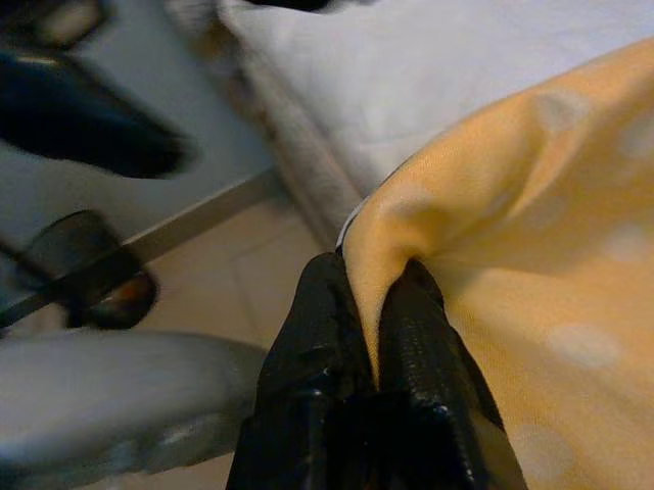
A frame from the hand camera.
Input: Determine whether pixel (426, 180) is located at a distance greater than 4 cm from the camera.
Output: Yes
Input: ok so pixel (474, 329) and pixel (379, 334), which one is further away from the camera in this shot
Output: Pixel (474, 329)
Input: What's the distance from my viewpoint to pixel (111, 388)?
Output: ~26.6 cm
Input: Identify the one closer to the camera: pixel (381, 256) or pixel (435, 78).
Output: Pixel (381, 256)
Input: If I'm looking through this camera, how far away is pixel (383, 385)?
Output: ~6.1 cm
